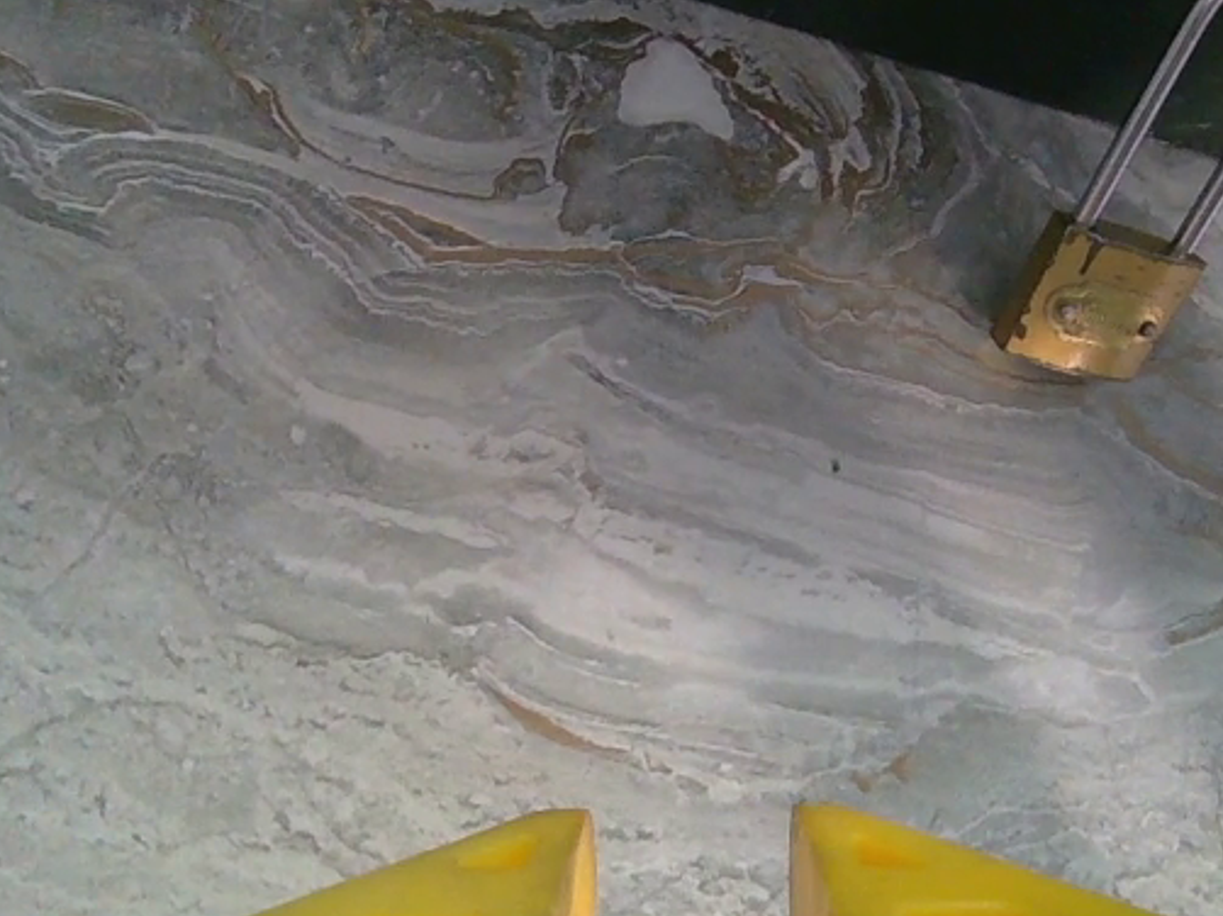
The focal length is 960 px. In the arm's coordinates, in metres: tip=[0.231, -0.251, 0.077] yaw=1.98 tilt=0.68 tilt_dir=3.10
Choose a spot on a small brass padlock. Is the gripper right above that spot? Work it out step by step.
Small brass padlock: pixel (1099, 298)
Where the gripper would land: (555, 780)
Gap right in the image ≈ 0.092 m
Gap up in the image ≈ 0.082 m
Image right, in the arm's axes = (cos(yaw), sin(yaw)) = (cos(1.98), sin(1.98)) = (-0.398, 0.917)
Image up, in the arm's axes = (-sin(yaw), cos(yaw)) = (-0.917, -0.398)
Move = gap right × image right + gap up × image up = 0.092 × (-0.398, 0.917) + 0.082 × (-0.917, -0.398) = (-0.112, 0.052) m
New position = tip + move = (0.231, -0.251) + (-0.112, 0.052) = (0.119, -0.199) m
Length of the move = √((-0.112)² + 0.052²) = 0.123 m
Lined up (within 0.02 m)? 0.123 ≥ 0.02, so no
